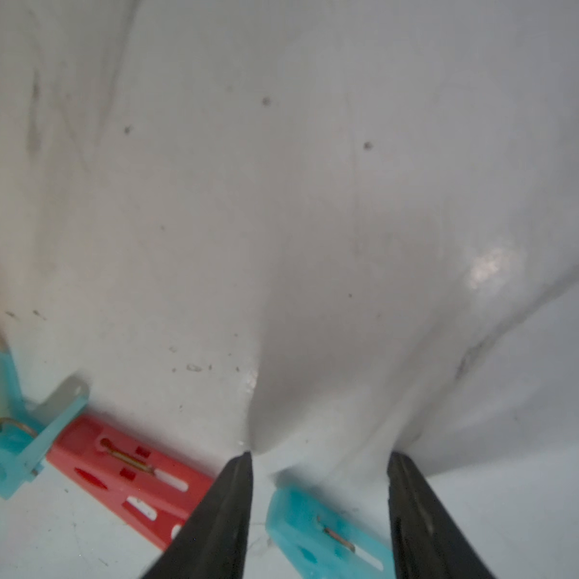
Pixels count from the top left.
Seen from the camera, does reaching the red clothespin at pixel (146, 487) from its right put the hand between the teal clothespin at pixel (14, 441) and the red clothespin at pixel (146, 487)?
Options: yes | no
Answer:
no
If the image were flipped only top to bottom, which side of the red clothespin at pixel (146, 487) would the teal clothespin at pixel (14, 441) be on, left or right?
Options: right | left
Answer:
left
